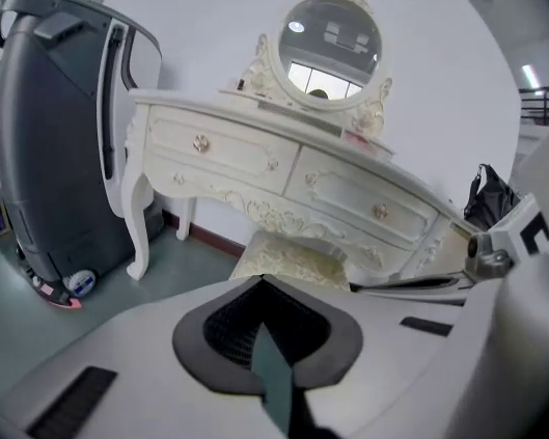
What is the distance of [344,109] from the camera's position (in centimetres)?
53.7

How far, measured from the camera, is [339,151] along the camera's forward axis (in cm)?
27.5

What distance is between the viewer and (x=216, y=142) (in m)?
0.29

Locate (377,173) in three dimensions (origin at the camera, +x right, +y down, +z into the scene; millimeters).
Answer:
(210, -88, 282)

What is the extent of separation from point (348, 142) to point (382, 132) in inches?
19.68

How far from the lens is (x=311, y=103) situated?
0.54 m

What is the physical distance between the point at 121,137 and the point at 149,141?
268 millimetres

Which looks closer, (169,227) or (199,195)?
(199,195)

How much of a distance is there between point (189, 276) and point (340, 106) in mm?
1077

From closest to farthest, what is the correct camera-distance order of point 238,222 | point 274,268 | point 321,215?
point 321,215 → point 274,268 → point 238,222

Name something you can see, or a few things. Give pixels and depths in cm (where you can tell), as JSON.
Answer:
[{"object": "tall dark grey machine", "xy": [55, 146]}, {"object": "oval mirror", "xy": [329, 36]}, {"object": "stool", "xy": [293, 258], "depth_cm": 47.6}]

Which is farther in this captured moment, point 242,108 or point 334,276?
point 334,276

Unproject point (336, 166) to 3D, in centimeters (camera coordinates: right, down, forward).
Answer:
(12.8, -10.5, 29.7)

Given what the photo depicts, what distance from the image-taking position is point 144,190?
16.29 inches

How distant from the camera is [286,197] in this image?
34.6 centimetres

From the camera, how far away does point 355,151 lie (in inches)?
10.46

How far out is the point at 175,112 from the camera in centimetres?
25.9

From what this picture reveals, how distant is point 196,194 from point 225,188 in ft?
0.26
